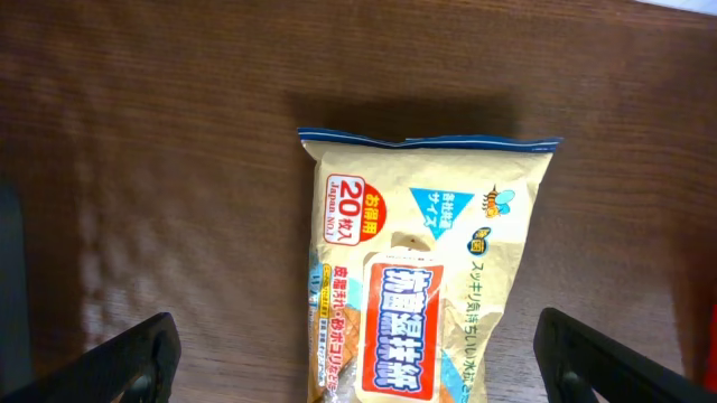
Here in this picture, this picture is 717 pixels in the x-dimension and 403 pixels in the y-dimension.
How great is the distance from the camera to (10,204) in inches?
9.85

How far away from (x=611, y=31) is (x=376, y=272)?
7.25 inches

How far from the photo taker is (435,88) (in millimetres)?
212

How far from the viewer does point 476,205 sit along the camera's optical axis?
0.19 meters

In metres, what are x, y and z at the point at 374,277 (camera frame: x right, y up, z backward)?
(0.008, -0.042, -0.205)

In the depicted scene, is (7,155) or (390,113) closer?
(390,113)

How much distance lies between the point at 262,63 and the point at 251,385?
0.746 feet

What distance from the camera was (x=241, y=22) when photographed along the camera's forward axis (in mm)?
215

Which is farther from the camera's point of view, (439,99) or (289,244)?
(289,244)

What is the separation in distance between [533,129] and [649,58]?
6.9cm

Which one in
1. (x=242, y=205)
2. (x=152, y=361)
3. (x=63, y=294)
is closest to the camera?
(x=152, y=361)

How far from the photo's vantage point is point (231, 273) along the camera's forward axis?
25.1 cm

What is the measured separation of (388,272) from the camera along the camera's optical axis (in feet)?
0.67

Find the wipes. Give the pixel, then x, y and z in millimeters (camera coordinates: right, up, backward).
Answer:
(420, 292), at (34, -51, -206)

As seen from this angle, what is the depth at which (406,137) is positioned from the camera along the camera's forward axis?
8.66 inches

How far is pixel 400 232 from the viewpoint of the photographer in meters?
0.20

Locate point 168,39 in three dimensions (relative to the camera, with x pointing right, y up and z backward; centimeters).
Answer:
(-11.8, 10.0, -22.1)

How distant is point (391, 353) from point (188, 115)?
0.632 feet
